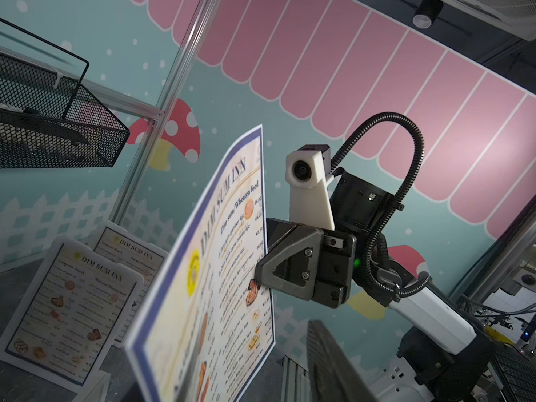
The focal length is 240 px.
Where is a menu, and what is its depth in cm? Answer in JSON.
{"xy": [68, 317], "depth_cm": 43.2}
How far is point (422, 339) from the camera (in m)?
0.411
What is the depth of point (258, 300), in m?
0.187
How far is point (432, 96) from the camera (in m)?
0.622
